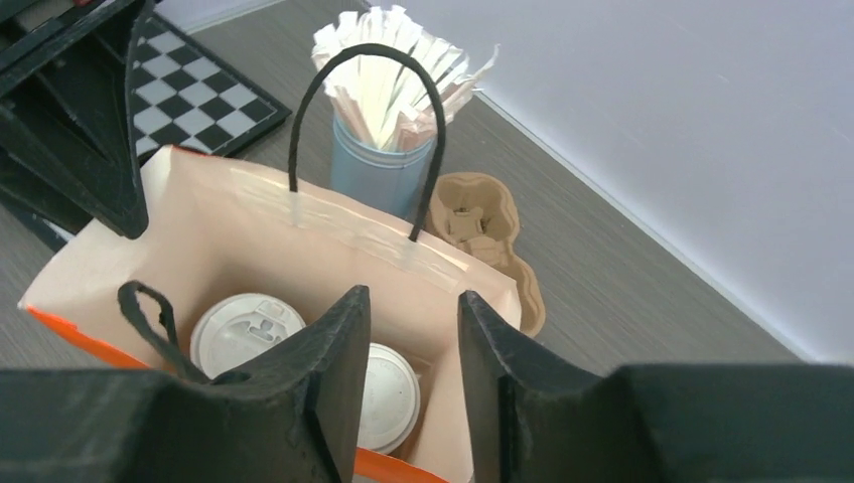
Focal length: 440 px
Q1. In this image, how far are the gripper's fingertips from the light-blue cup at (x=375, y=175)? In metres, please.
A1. 0.316

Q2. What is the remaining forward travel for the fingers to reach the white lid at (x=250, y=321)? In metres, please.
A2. 0.093

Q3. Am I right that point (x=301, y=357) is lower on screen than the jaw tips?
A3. yes

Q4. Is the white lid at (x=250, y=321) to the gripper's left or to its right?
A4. left

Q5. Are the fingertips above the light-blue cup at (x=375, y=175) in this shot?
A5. no

